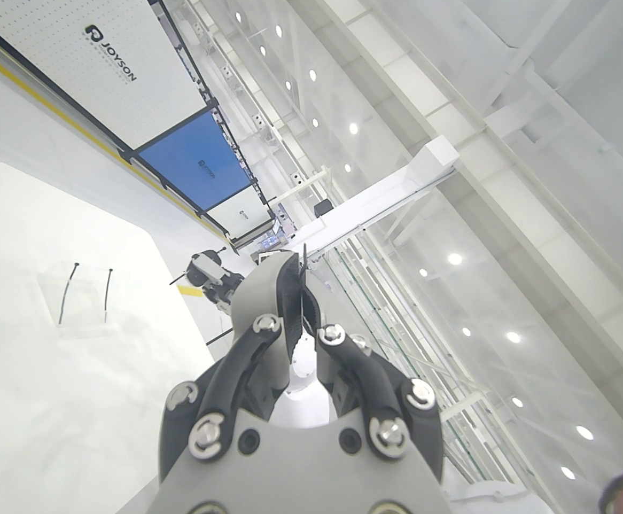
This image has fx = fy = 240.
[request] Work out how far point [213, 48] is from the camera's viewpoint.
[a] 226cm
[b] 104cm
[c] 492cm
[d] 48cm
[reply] c
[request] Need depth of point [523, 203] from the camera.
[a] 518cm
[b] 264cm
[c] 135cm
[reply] b
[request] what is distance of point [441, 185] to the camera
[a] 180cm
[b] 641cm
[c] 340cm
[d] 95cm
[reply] c
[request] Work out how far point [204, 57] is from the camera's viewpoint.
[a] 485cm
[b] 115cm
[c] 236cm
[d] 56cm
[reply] a
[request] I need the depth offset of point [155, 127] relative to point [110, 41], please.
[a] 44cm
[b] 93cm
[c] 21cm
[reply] a
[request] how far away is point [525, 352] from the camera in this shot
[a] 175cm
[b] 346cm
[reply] b
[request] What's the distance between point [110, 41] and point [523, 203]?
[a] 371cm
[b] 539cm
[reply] a
